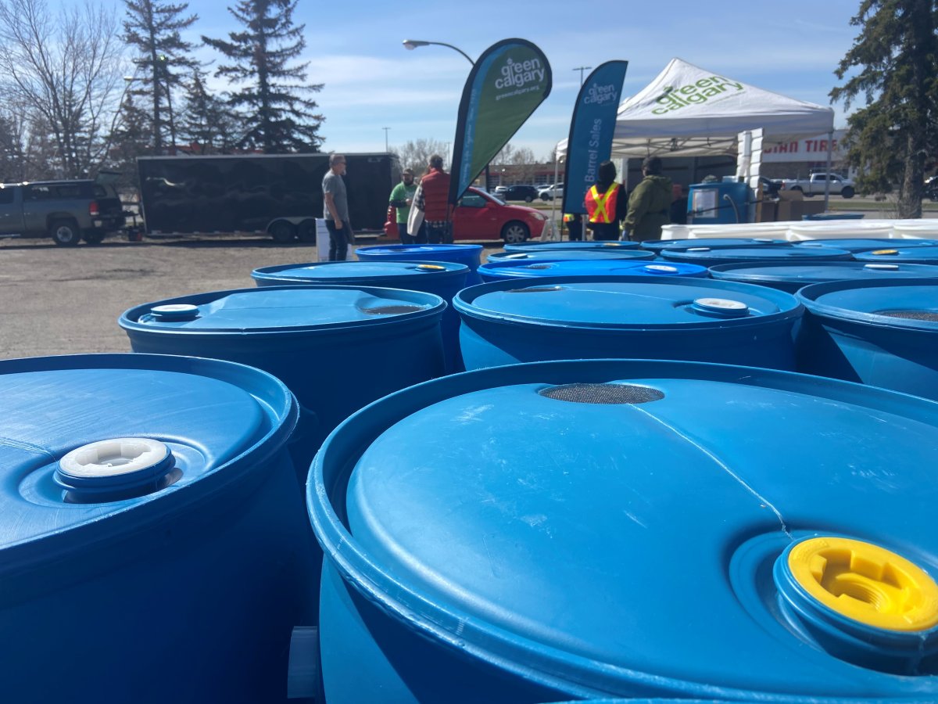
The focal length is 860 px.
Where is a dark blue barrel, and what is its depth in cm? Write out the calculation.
Pixel: (628, 321)
Edge pixels: (461, 315), (796, 321)
Size in pixels = sqrt((796 - 461)^2 + (321 - 315)^2) = 335 px
True size ≈ 55.5 cm
Distance from the camera = focal length * true size / size in pixels = 860 * 55.5 / 335 = 142.5 cm
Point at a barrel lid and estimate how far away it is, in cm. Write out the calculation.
Pixel: (624, 301)
Edge pixels: (453, 301), (799, 307)
Size in pixels = sqrt((799 - 453)^2 + (307 - 301)^2) = 346 px
True size ≈ 60.6 cm
Distance from the camera = focal length * true size / size in pixels = 860 * 60.6 / 346 = 150.6 cm
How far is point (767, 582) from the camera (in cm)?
108.6
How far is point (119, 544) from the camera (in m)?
1.13
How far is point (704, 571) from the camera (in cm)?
108.6
